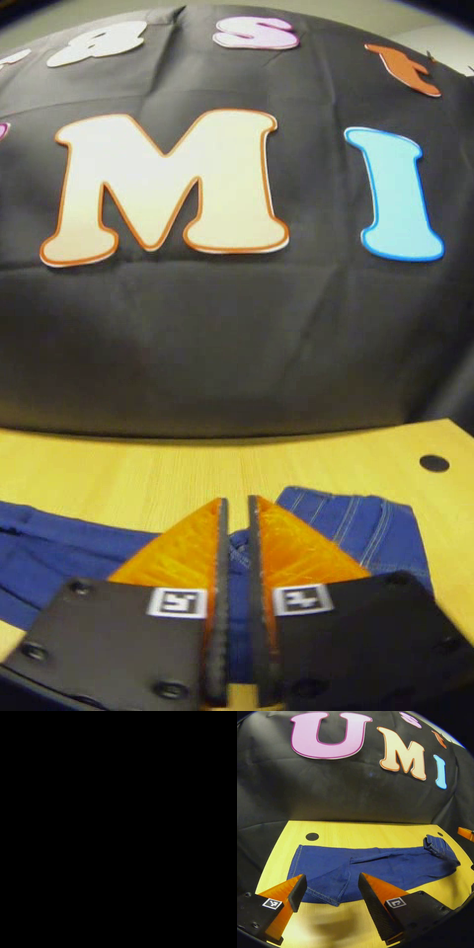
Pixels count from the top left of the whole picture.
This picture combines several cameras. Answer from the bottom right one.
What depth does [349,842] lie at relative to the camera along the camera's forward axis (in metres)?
0.439

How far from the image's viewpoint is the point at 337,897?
219 millimetres

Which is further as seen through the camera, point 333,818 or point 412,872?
point 333,818

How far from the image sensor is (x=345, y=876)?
0.932 ft

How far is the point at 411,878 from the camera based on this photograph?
0.302 m

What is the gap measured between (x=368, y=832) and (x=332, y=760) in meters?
0.390

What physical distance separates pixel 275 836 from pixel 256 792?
0.290 m

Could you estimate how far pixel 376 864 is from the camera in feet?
1.124

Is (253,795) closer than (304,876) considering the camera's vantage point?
No

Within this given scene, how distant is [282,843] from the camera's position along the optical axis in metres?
0.351

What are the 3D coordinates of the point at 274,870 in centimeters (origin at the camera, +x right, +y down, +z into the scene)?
(-23.0, 14.2, 24.1)

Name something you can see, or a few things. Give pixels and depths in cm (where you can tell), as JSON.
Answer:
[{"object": "waist", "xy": [439, 846]}, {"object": "yellow table", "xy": [368, 832], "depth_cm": 52.3}, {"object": "cuffs", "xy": [335, 901], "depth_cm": 20.8}]

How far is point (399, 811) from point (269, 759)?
2.295ft

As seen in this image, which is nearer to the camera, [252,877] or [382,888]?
[382,888]

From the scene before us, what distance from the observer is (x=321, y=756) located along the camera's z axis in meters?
0.318

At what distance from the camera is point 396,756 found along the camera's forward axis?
15.04 inches

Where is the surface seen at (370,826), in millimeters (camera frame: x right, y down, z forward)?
(77, -18, 581)

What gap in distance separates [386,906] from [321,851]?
1.060 ft
